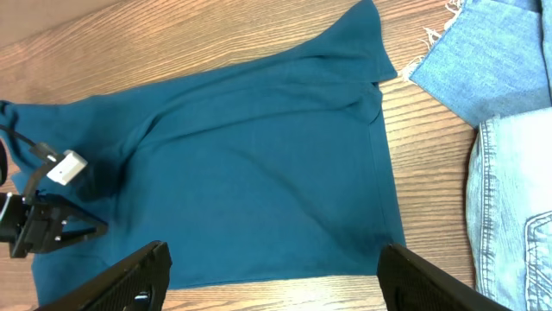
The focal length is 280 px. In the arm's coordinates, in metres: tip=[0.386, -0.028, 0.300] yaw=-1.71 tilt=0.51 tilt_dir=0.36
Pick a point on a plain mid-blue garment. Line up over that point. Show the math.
Plain mid-blue garment: pixel (235, 152)
Spot straight below the gripper: (332, 182)
Offset right in the picture ≈ -0.150 m
Offset up in the picture ≈ 0.044 m
Picture right, in the arm's axes = (cos(yaw), sin(yaw)) = (cos(-1.71), sin(-1.71)) = (-0.139, -0.990)
Picture up, in the arm's axes = (-sin(yaw), cos(yaw)) = (0.990, -0.139)
Move = offset right · picture right + offset up · picture up = -0.150 · (-0.139, -0.990) + 0.044 · (0.990, -0.139) = (0.064, 0.142) m
Goal = tip + move = (0.386, -0.028) + (0.064, 0.142) = (0.450, 0.114) m
Distance to move = √(0.064² + 0.142²) = 0.156 m
Lined up to begin with (within 0.02 m)? 0.156 ≥ 0.02, so no
